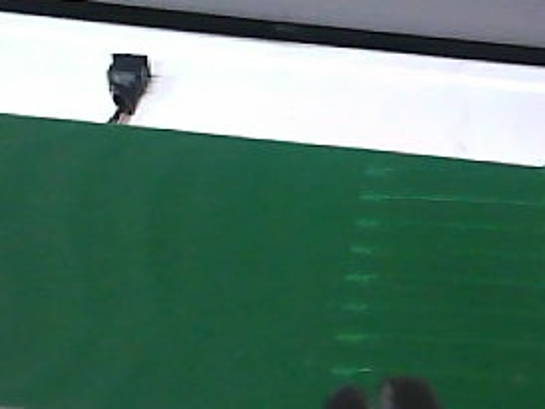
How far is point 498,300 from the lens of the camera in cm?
35.5

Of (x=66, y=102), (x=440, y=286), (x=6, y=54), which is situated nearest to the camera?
(x=440, y=286)

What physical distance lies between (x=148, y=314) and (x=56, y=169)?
9.1cm

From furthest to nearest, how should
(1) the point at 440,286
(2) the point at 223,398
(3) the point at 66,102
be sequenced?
(3) the point at 66,102 → (1) the point at 440,286 → (2) the point at 223,398

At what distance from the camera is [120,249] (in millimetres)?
384

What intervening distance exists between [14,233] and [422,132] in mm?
239

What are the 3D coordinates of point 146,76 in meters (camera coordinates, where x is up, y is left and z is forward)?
(0.074, 0.072, 0.571)

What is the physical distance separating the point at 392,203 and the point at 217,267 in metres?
0.076

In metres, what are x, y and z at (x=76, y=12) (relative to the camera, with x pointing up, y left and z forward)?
(0.121, 0.122, 0.632)

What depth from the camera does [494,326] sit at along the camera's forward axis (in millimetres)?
347

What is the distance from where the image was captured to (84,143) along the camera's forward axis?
16.87 inches

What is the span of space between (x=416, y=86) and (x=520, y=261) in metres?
0.219

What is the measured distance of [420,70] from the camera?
57.9cm

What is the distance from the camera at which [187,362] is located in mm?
343

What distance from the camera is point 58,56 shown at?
0.602 meters

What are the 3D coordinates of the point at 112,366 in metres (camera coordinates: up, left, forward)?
(-0.056, 0.054, 0.344)

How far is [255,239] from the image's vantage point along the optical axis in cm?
38.4

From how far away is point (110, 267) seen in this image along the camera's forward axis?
0.377 meters

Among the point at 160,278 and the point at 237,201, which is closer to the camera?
the point at 160,278

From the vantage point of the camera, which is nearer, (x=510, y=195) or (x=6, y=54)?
(x=510, y=195)

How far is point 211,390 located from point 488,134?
0.264 metres

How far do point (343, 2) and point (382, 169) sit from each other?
20.4cm

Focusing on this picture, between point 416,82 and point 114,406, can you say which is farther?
point 416,82
